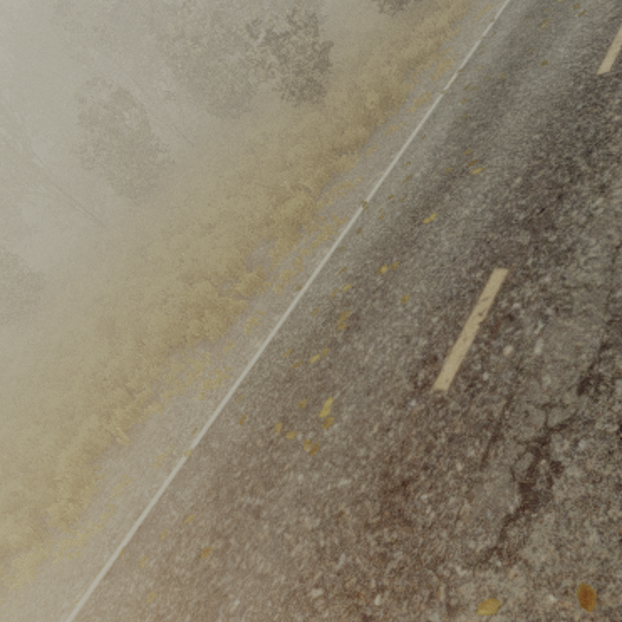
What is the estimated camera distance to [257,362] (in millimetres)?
7845

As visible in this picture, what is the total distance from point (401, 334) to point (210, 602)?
126 inches

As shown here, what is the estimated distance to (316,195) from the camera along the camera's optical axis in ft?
37.2

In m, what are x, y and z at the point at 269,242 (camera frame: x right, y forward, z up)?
(-0.85, 11.37, 1.49)

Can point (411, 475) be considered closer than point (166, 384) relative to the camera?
Yes

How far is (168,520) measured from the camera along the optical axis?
21.7 feet

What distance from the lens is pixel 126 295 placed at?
50.1 feet

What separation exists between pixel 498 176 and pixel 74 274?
19672 millimetres

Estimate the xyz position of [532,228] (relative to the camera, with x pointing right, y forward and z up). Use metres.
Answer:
(2.39, 5.60, 0.90)

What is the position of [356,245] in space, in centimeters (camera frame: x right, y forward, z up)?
(72, 820, 103)

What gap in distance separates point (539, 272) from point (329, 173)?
7.18 metres

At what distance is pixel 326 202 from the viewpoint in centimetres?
1080

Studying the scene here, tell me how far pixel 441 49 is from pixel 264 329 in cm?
869

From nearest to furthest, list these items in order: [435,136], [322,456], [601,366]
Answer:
[601,366] < [322,456] < [435,136]

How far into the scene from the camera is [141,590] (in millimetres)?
6046

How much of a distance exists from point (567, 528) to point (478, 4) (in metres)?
13.8

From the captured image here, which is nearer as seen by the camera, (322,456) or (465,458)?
(465,458)

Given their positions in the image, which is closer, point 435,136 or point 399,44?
point 435,136

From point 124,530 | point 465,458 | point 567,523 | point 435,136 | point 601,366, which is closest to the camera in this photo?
point 567,523

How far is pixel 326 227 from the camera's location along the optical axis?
31.2 ft

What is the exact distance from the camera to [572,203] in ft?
17.9

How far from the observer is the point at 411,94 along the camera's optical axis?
11838 millimetres
